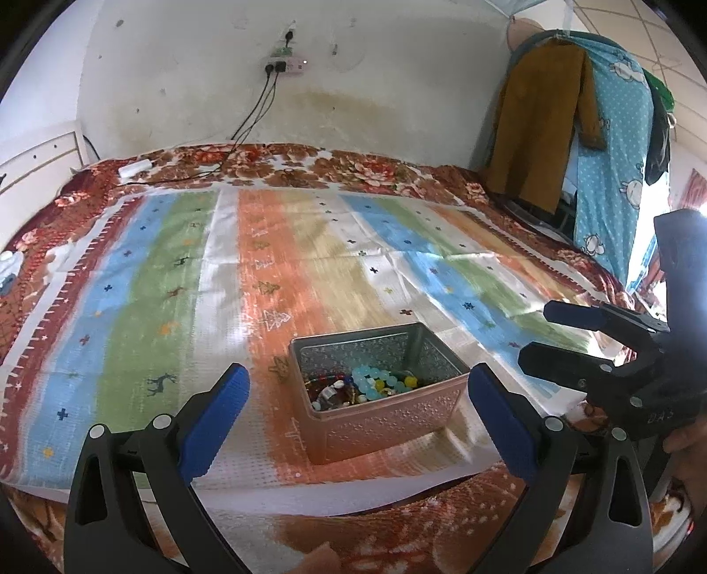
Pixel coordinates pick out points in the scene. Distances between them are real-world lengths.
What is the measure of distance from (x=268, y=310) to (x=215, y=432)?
0.958 ft

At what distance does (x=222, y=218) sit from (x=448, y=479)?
62.5cm

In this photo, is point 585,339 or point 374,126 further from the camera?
point 374,126

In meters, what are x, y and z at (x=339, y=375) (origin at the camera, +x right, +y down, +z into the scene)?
(-0.020, 0.086, 0.270)

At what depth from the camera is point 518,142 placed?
1.038 m

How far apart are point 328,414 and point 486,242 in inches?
31.64

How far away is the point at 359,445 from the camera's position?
0.640 ft

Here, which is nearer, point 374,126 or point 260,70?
point 260,70

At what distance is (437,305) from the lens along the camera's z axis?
44.5cm

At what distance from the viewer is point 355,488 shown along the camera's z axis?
151 millimetres

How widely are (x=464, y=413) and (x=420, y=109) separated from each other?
1343mm

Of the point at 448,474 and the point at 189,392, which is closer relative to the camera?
the point at 448,474

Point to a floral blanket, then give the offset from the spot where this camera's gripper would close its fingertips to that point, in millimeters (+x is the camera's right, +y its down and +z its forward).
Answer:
[363,172], offset (20, -526, 918)

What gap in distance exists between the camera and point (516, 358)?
1.114 ft

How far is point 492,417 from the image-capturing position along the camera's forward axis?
0.080m

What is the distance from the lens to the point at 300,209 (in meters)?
0.668

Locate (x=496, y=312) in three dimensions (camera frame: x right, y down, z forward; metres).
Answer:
(0.255, 0.039, 0.456)

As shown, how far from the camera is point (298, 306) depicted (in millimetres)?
373

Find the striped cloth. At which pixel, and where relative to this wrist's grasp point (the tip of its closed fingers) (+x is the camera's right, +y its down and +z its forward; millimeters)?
[177, 247], offset (-336, -116, 290)
